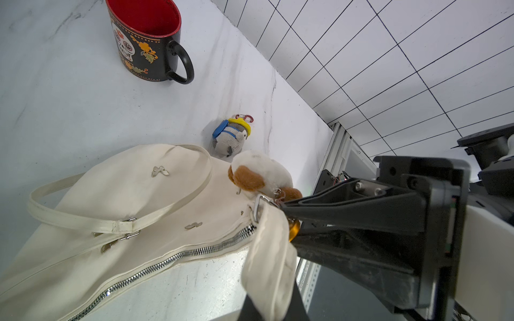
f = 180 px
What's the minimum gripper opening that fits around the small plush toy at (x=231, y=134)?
About 6.2 centimetres across.
